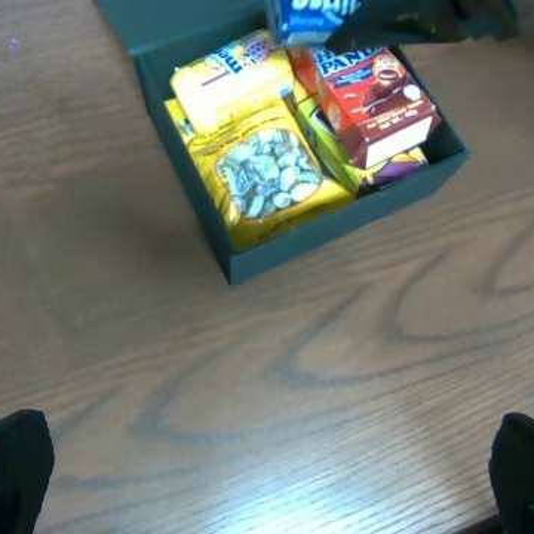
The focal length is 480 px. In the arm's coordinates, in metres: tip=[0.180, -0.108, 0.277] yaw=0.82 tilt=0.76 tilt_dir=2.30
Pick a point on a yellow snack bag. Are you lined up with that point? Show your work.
Yellow snack bag: at (272, 192)
Spot straight below the gripper: (235, 423)
Gap right in the image ≈ 0.024 m
Gap up in the image ≈ 0.180 m
Image right, in the arm's axes = (cos(yaw), sin(yaw)) = (cos(0.82), sin(0.82)) = (0.682, 0.731)
Image up, in the arm's axes = (-sin(yaw), cos(yaw)) = (-0.731, 0.682)
Move = gap right * image right + gap up * image up = 0.024 * (0.682, 0.731) + 0.180 * (-0.731, 0.682) = (-0.115, 0.140) m
New position = tip + move = (0.180, -0.108) + (-0.115, 0.140) = (0.065, 0.032) m
Length of the move = sqrt((-0.115)^2 + 0.140^2) = 0.181 m
Lined up (within 0.02 m)? 0.181 >= 0.02, so no
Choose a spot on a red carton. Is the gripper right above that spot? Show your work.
Red carton: at (377, 106)
Spot straight below the gripper: (235, 423)
Gap right in the image ≈ 0.095 m
Gap up in the image ≈ 0.221 m
Image right, in the arm's axes = (cos(yaw), sin(yaw)) = (cos(0.82), sin(0.82)) = (0.682, 0.731)
Image up, in the arm's axes = (-sin(yaw), cos(yaw)) = (-0.731, 0.682)
Move = gap right * image right + gap up * image up = 0.095 * (0.682, 0.731) + 0.221 * (-0.731, 0.682) = (-0.097, 0.220) m
New position = tip + move = (0.180, -0.108) + (-0.097, 0.220) = (0.083, 0.112) m
Length of the move = sqrt((-0.097)^2 + 0.220^2) = 0.240 m
Lined up (within 0.02 m)? 0.240 >= 0.02, so no
